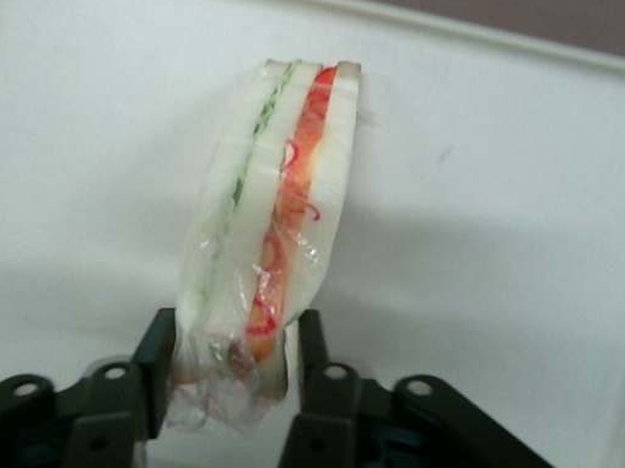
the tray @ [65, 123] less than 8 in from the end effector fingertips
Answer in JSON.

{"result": true}

